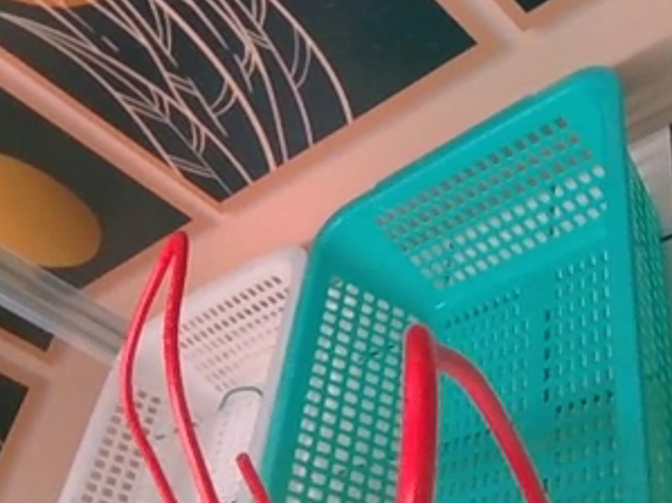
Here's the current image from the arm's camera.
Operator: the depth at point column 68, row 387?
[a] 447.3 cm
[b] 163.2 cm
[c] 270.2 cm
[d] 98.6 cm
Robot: [d]
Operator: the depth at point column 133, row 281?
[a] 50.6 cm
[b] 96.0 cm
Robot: [b]
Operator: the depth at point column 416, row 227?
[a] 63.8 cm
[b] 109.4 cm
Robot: [a]
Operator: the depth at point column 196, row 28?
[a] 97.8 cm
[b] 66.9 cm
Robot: [b]
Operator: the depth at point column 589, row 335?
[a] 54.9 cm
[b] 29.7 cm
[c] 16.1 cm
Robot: [a]
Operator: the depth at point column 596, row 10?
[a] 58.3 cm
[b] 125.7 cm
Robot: [a]
